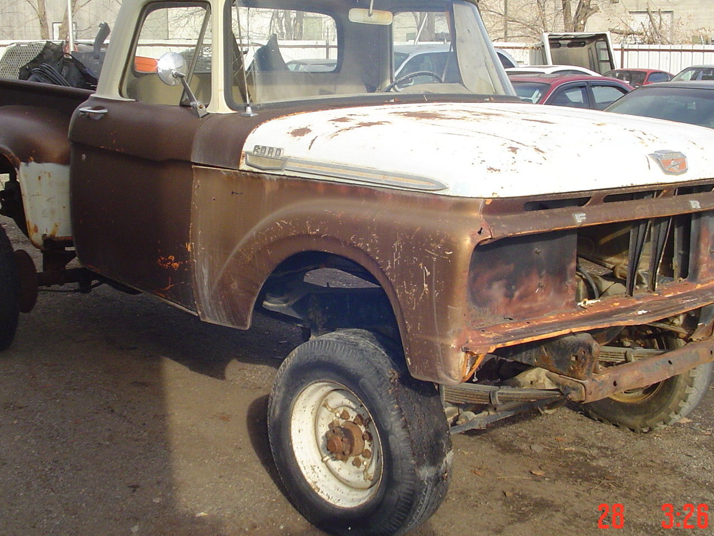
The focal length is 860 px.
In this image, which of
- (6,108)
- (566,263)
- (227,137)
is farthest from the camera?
(6,108)

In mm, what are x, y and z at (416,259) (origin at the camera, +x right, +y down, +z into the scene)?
(187, -28, 2705)

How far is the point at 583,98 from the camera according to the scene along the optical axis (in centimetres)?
1156

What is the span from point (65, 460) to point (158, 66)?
182 centimetres

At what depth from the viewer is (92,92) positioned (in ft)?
15.2

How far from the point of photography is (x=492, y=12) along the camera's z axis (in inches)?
1126

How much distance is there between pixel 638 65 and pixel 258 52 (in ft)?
87.4

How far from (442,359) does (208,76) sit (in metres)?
1.80

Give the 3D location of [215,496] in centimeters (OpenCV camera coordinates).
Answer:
(-59, 95, 361)

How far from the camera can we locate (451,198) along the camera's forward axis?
2.67 meters

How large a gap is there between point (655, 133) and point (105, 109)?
2.61m

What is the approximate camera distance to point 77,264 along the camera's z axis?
7.54 meters

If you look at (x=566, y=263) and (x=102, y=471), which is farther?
(x=102, y=471)

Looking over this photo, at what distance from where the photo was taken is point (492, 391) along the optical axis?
3.19 m

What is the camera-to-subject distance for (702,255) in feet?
11.1

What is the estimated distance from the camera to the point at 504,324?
2.79 m

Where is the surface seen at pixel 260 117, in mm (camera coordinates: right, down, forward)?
(-396, -618, 3502)

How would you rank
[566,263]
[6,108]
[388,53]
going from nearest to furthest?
[566,263] < [388,53] < [6,108]

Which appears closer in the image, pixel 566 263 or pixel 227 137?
pixel 566 263

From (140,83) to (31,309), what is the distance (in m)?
1.84

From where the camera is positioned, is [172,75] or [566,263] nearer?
[566,263]

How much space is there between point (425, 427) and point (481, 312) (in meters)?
0.50

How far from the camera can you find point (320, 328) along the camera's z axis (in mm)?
3699
